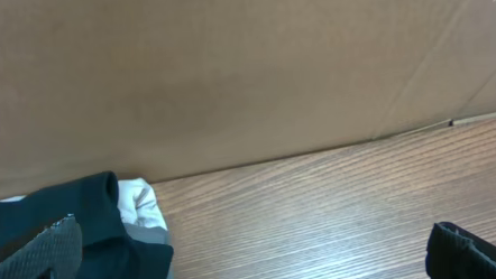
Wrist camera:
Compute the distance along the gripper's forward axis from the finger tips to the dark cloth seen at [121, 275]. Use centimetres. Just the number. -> 12
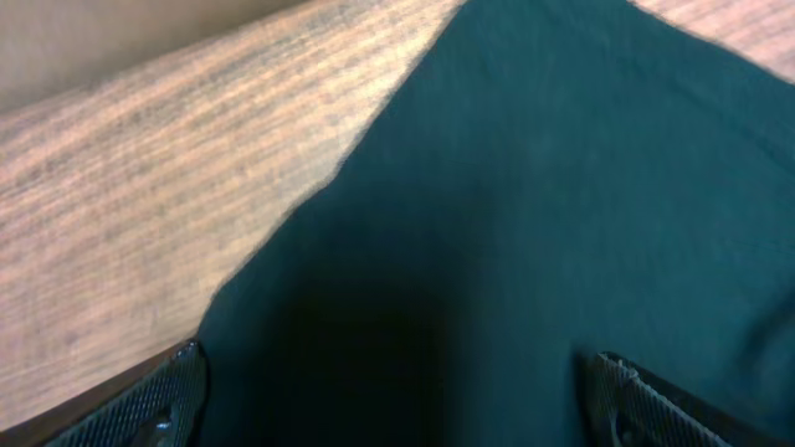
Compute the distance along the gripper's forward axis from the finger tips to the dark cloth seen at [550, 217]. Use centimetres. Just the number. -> 4
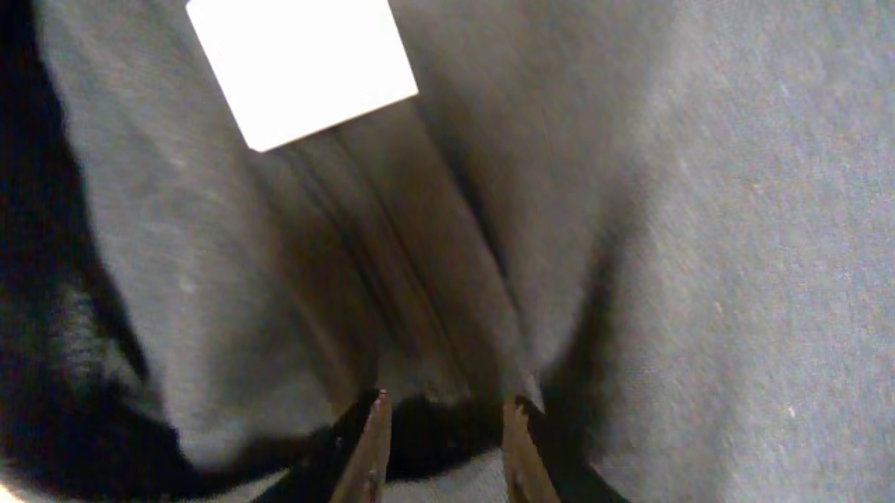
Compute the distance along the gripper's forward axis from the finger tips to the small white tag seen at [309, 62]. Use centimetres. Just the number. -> 3
